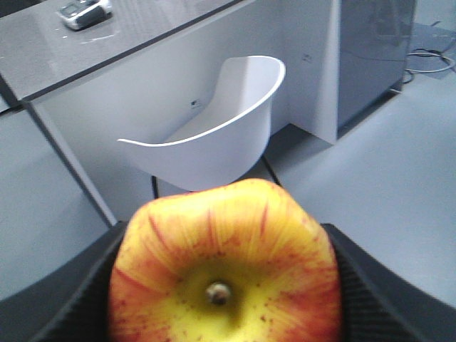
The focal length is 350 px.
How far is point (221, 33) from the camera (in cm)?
147.4
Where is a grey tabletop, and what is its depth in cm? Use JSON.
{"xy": [142, 43], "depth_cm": 95.9}
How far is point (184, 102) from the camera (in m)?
1.504
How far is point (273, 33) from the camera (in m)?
1.667
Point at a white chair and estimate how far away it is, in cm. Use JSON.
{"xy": [214, 135], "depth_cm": 90.1}
